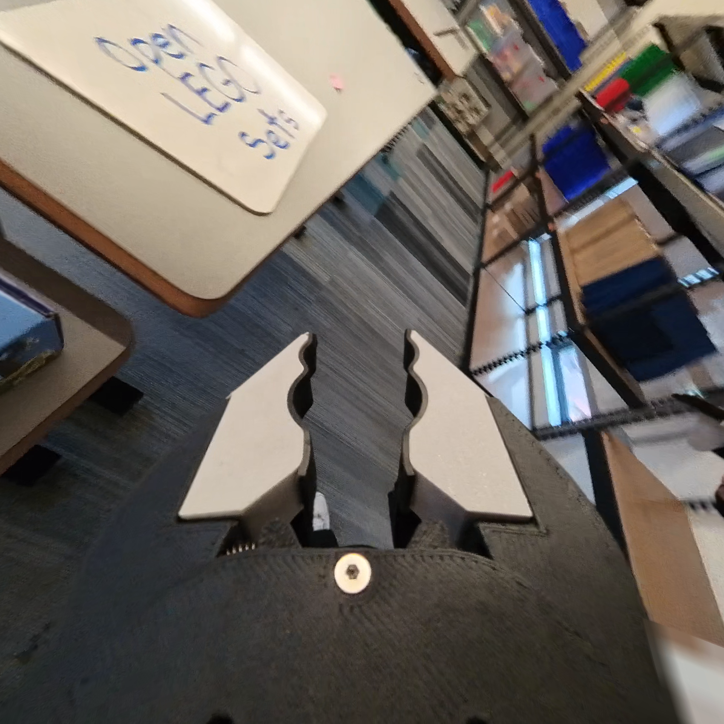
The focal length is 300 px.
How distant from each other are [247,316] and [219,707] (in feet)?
3.85

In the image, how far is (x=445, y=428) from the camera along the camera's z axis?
0.270 ft

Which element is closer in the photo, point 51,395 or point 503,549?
point 503,549

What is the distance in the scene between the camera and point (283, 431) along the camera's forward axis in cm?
8.2

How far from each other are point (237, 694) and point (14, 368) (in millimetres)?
239

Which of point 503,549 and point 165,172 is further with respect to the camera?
point 165,172

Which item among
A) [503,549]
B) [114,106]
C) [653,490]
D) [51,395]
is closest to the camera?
[503,549]

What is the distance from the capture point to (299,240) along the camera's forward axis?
1445 mm

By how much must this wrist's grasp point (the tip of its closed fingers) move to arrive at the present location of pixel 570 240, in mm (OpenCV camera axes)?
(1354, -773, 1820)

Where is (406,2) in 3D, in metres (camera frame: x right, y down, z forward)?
(0.164, -1.326, 1.121)

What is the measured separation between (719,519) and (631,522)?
2.115 ft

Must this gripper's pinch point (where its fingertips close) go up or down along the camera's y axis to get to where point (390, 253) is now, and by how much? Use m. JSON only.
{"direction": "up", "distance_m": 0.658}

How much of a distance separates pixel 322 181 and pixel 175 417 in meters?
0.77

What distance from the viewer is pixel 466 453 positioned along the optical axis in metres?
0.07

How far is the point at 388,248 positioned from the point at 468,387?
1.94 m

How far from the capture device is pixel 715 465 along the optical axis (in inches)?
47.26

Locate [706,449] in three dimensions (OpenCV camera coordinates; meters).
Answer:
(0.446, 0.113, 0.393)

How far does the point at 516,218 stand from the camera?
9.418ft

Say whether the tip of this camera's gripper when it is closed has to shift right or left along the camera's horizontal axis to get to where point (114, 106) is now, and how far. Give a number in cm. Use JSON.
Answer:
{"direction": "left", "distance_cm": 21.5}

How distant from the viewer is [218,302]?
0.863ft

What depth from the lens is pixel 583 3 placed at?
3.16 m

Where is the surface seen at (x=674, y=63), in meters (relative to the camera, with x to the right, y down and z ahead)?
(2.606, -2.490, 2.534)

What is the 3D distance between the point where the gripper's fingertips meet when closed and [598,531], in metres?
0.12

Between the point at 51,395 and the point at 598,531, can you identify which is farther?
the point at 51,395

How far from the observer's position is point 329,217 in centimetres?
165.1

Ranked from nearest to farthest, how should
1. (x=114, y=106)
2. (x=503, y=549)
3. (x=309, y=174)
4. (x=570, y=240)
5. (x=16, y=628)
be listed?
(x=503, y=549) → (x=114, y=106) → (x=309, y=174) → (x=16, y=628) → (x=570, y=240)

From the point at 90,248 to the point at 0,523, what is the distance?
0.76 m
